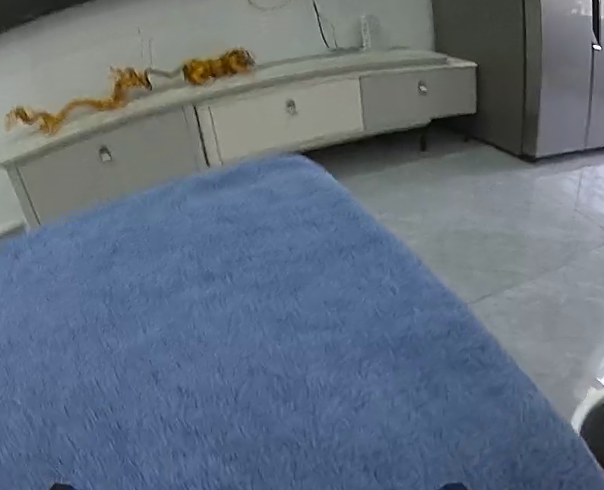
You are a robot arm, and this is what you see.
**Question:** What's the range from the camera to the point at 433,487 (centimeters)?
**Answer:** ~18.0 cm.

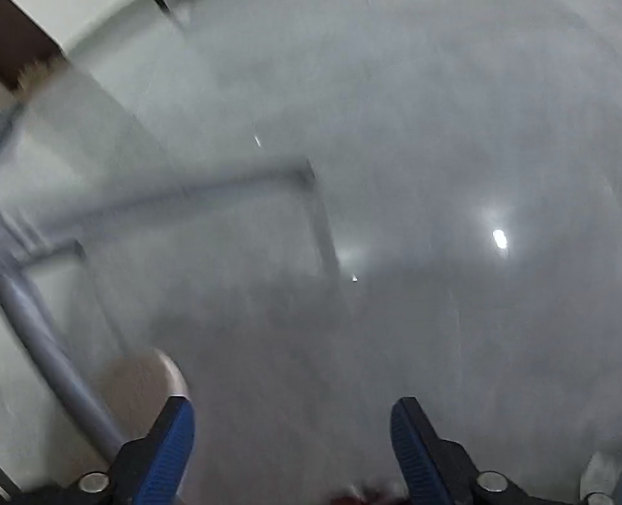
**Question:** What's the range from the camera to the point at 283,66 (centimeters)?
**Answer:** ~58.0 cm.

